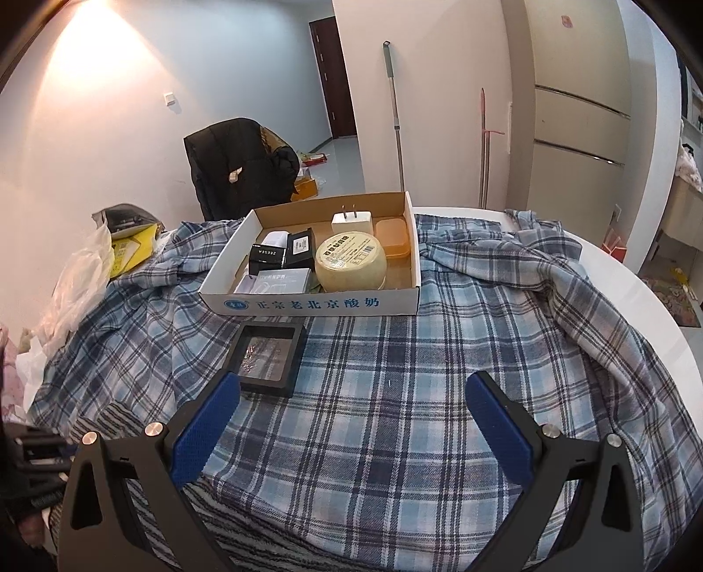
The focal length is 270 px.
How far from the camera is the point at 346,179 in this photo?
2445 mm

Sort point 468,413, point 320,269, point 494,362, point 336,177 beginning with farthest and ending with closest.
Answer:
point 336,177
point 320,269
point 494,362
point 468,413

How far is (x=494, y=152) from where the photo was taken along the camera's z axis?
4.141ft

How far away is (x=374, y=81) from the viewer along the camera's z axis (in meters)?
1.183

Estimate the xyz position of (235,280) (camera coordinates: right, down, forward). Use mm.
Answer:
(-153, -17, 337)

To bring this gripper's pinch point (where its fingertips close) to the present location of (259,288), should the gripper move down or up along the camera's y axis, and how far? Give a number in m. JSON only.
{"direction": "up", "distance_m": 0.042}

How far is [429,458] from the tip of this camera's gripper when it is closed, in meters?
0.102

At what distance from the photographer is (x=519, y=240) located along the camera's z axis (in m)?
0.293

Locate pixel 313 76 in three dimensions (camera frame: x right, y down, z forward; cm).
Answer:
(-54.4, -323.3, 303.8)

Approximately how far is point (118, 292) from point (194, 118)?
202.2cm

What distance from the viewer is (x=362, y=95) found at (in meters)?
1.267

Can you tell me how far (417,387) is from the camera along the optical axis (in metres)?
0.205

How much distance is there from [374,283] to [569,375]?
0.207m

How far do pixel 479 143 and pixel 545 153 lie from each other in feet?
1.764

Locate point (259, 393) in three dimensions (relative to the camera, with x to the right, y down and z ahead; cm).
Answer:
(-8.0, 8.8, 21.8)

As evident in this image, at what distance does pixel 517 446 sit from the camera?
6.0cm

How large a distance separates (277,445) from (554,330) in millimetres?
268

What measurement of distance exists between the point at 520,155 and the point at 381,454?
4.742ft

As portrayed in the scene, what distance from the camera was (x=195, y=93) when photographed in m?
1.437

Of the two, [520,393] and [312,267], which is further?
[312,267]

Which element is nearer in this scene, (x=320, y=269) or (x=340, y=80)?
(x=320, y=269)

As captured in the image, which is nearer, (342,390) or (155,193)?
(342,390)

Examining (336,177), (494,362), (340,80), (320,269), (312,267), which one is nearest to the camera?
(494,362)

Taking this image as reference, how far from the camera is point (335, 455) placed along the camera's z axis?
17.4cm

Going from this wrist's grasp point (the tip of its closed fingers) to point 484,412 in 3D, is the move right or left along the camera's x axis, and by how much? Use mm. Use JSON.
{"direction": "right", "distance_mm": 50}

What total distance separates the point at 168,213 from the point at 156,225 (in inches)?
55.41

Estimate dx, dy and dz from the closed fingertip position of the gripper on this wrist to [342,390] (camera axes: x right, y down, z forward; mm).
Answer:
(-8, 43, 84)
